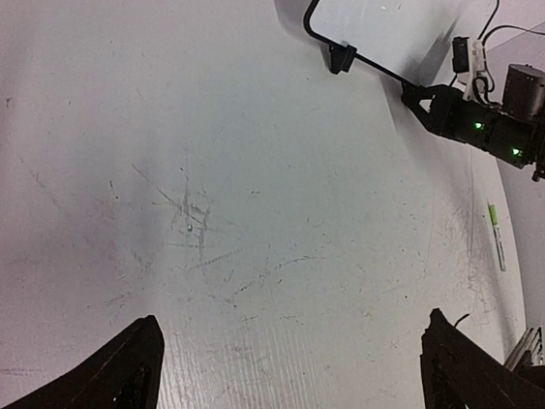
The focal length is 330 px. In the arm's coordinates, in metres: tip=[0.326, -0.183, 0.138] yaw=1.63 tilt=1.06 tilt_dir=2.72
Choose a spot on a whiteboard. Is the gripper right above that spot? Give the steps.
Whiteboard: pixel (395, 2)
Going straight down, the gripper lands at: (163, 319)
Gap right in the picture ≈ 0.170 m
Gap up in the picture ≈ 0.333 m
Picture right, in the arm's axes = (cos(yaw), sin(yaw)) = (cos(1.63), sin(1.63)) = (-0.059, 0.998)
Picture up, in the arm's axes = (-sin(yaw), cos(yaw)) = (-0.998, -0.059)
Move = gap right × picture right + gap up × picture up = 0.170 × (-0.059, 0.998) + 0.333 × (-0.998, -0.059) = (-0.342, 0.150) m
Target = tip + move = (0.326, -0.183) + (-0.342, 0.150) = (-0.016, -0.033) m
Distance to move = √((-0.342)² + 0.150²) = 0.373 m
Lined up (within 0.02 m)? 0.373 ≥ 0.02, so no
